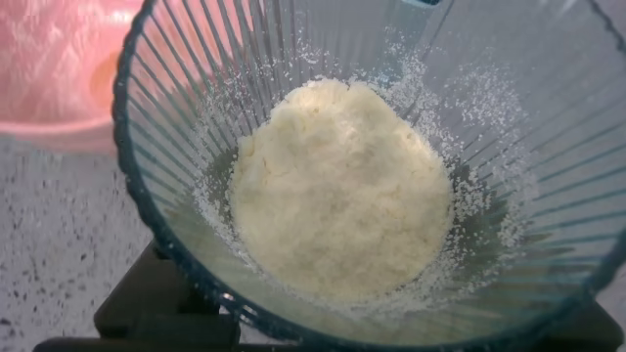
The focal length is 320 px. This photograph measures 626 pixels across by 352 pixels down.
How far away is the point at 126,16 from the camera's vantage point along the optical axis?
21.9 cm

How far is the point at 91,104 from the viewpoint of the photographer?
206 millimetres

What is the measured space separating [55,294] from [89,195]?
0.187 ft

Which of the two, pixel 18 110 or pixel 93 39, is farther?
pixel 93 39

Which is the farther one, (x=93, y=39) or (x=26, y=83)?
(x=93, y=39)

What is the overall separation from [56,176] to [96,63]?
3.20 inches

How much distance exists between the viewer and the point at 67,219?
184 millimetres

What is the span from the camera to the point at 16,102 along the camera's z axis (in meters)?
0.175

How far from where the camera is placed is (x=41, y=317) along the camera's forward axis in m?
0.166

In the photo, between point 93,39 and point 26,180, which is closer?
point 26,180

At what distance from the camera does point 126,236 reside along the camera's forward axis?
0.184 meters

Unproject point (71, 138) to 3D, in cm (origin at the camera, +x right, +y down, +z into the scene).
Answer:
(-10.4, -1.8, 13.7)

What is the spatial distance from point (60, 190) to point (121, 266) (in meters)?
0.062

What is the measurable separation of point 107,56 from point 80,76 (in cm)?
2.2

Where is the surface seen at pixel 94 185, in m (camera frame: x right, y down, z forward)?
(-0.132, 0.004, 0.192)

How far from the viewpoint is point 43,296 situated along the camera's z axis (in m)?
0.169

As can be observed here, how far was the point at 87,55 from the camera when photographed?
0.212 metres

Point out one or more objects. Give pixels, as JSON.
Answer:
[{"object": "cup", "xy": [186, 88]}]
